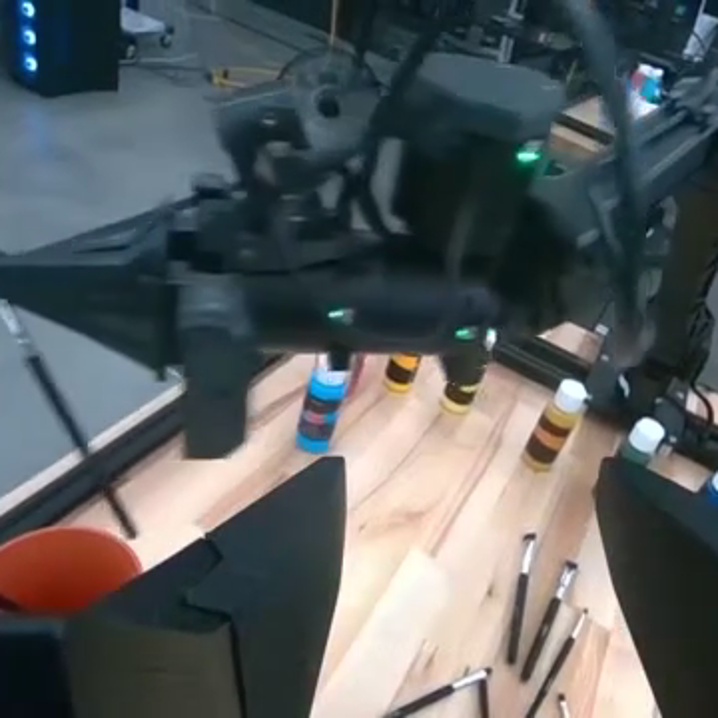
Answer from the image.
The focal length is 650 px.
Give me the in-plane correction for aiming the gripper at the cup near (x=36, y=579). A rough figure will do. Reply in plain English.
Move the gripper 22cm to the left and 17cm down.
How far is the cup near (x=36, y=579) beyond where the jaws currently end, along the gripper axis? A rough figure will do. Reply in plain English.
19cm.
